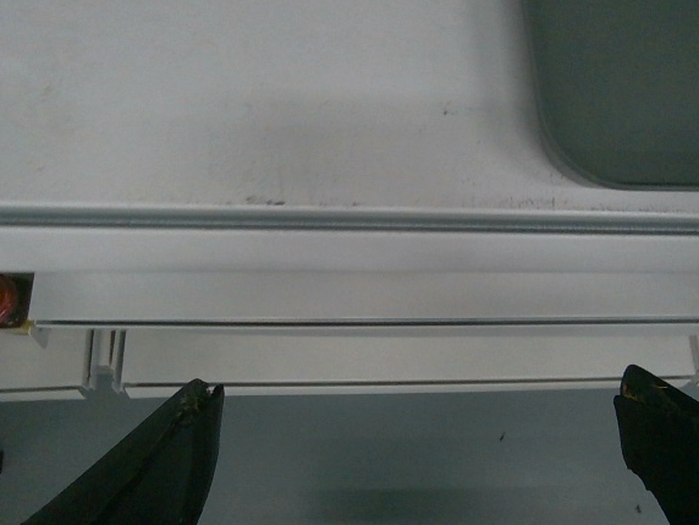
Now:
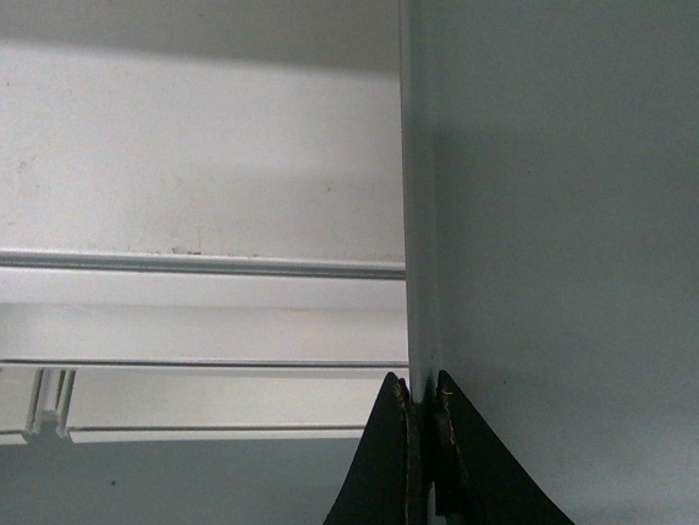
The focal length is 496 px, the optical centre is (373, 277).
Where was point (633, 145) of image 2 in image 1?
out of view
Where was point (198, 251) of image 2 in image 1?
[280, 200]
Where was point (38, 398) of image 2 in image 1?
[91, 356]
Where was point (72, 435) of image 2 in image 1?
[128, 390]
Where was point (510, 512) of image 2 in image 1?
on the gripper
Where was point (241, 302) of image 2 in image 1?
[332, 265]
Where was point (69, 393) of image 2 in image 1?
[121, 352]
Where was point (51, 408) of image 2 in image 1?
[106, 364]
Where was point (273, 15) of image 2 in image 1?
out of view
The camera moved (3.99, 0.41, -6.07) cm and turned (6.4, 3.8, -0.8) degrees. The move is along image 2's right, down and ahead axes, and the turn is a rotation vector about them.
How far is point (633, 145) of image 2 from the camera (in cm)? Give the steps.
In image 1: out of view, so can't triangulate
Depth by eye ≈ 12.3 cm
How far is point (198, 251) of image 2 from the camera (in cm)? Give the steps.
In image 1: (280, 200)
Lens distortion: small
Without the rotation = (280, 200) rotated by (-6.4, -3.8, 0.8) degrees = (247, 254)
Parallax in x = 247 - 198 = 49 px
Pixels from centre = 247 - 373 = -126 px
Depth = (focal length × move right - pixels from centre × move ahead) / parallax = (496 × 3.99 - (-126) × (-6.07)) / 49 = (1979.04 - 764.82) / 49 = 1214.22 / 49 = 24.8 cm
